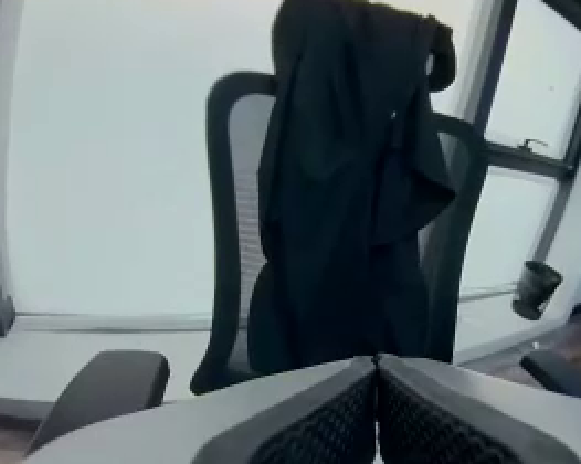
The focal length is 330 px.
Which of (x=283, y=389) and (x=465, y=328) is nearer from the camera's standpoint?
(x=283, y=389)

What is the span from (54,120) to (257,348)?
79.7cm

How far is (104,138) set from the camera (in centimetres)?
85.8

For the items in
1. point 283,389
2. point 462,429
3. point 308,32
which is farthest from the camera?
point 308,32

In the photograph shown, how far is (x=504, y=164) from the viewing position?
1209 millimetres

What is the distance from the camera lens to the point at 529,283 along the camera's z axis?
1.393m

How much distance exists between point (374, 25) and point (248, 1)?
0.467 meters

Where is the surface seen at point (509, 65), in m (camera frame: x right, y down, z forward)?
(0.842, -0.653, 1.024)

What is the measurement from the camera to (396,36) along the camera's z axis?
19.43 inches

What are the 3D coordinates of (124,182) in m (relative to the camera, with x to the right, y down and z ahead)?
(-0.470, -0.131, 0.922)

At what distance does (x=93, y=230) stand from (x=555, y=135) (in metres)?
1.935

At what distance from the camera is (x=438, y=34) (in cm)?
49.3

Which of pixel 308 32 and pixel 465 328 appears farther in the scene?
pixel 465 328

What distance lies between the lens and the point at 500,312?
1.457m

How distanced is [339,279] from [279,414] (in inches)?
16.55

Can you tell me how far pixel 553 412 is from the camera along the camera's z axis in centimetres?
6.0

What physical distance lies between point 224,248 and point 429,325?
0.360 metres

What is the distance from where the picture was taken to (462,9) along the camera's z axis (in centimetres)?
91.5

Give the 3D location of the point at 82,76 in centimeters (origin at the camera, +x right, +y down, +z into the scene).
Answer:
(-55.5, -38.2, 77.4)

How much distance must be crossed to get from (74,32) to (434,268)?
1004mm

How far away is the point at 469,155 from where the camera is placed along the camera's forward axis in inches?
21.11

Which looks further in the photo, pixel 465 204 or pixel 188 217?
pixel 188 217

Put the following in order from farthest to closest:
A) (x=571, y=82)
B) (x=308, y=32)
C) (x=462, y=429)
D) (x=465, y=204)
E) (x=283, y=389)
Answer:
(x=571, y=82) → (x=465, y=204) → (x=308, y=32) → (x=283, y=389) → (x=462, y=429)
